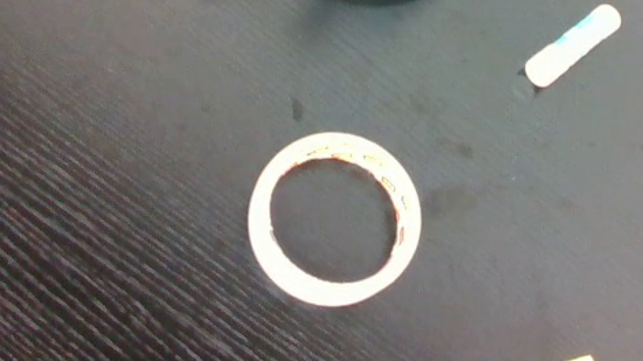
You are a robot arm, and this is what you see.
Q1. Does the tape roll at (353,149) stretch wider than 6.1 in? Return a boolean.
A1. False

